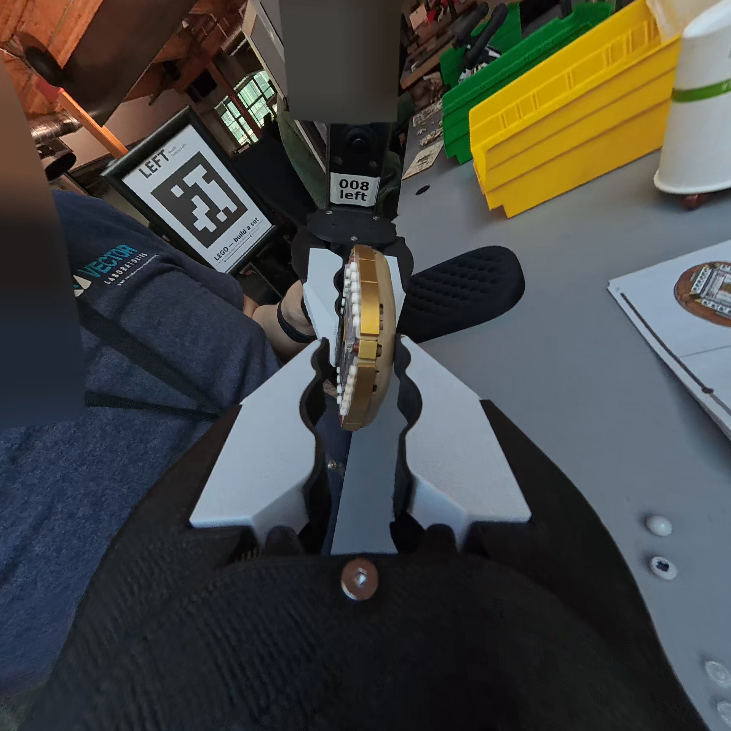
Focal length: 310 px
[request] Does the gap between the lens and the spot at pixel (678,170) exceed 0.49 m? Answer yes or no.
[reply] no
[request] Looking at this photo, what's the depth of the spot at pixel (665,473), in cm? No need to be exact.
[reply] 18 cm
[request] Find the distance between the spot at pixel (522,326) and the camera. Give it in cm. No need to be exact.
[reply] 30 cm
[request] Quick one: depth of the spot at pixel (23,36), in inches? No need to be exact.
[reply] 153 in
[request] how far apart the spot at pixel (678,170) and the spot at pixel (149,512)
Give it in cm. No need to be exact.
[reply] 44 cm
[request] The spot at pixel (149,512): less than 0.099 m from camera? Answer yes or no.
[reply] yes
